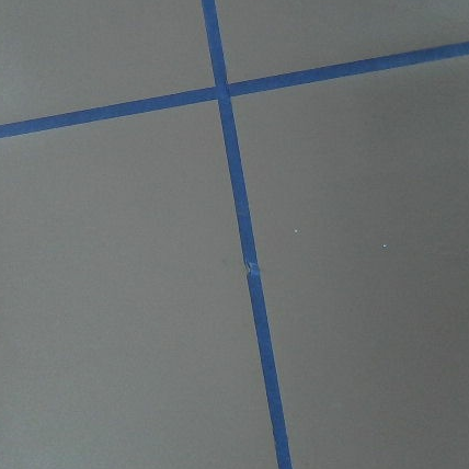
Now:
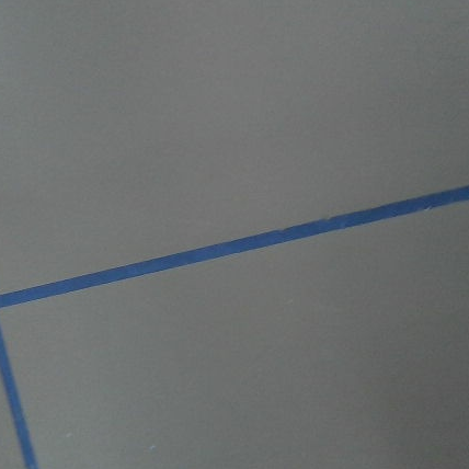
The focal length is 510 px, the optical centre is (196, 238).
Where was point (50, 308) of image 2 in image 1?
[288, 102]
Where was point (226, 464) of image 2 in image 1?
[460, 268]
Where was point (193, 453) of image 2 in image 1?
[426, 256]
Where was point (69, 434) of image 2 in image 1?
[296, 234]
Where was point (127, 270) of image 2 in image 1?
[373, 66]
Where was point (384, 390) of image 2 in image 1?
out of view
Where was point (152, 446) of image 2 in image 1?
[384, 248]
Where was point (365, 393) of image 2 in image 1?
out of view
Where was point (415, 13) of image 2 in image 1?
out of view
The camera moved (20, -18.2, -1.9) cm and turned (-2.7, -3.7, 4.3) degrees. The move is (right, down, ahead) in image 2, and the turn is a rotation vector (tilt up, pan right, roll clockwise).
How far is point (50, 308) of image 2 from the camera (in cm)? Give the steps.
Same point in image 1: (288, 102)
Lens distortion: small
Corrected for the turn = (288, 102) rotated by (2.7, 3.7, -4.3) degrees = (312, 66)
Shift in x = 312 - 50 = 262 px
Pixels from centre = 312 - 196 = 116 px
Depth = (focal length * move right - pixels from centre * move ahead) / shift = (510 * 20 - 116 * (-1.9)) / 262 = (10200 - (-220.4)) / 262 = 10420.4 / 262 = 39.8 cm
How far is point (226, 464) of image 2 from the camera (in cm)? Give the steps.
Same point in image 1: (460, 268)
Lens distortion: small
Corrected for the turn = (460, 268) rotated by (2.7, 3.7, -4.3) degrees = (504, 223)
Shift in x = 504 - 226 = 278 px
Pixels from centre = 504 - 196 = 308 px
Depth = (focal length * move right - pixels from centre * move ahead) / shift = (510 * 20 - 308 * (-1.9)) / 278 = (10200 - (-585.2)) / 278 = 10785.2 / 278 = 38.8 cm
